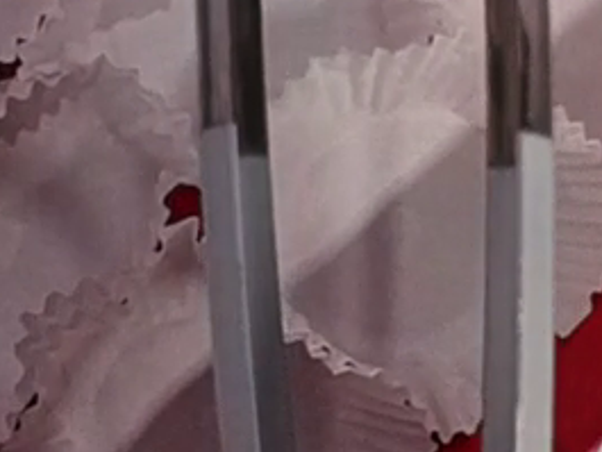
How much distance separates the camera from point (114, 171), in centimetres? Maybe 13.6 centimeters.
How much distance separates the camera from point (357, 180), in centimetres? Maybe 15.0 centimeters.
How much distance separates the camera from point (332, 105), in centimetres? Maybe 14.2 centimeters.
How much distance separates the camera from point (578, 387), in centimetres? Maybe 13.3 centimeters.
How much distance separates the camera from point (387, 409), in centimetres? Maybe 14.7 centimeters.
How much distance separates the camera from point (105, 19), in centimetres? Maybe 13.7 centimeters.
What's the depth of point (269, 448) in this frame, in centimetres? Close to 6.6 centimeters.
